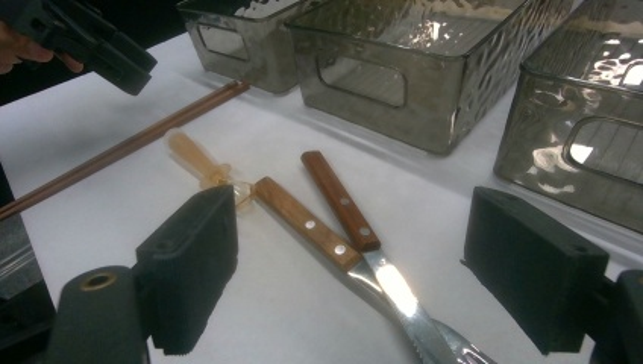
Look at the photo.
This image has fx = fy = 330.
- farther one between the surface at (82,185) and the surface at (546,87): the surface at (82,185)
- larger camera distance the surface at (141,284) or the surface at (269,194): the surface at (269,194)
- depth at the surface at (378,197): 224 millimeters
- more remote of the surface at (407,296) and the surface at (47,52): the surface at (47,52)
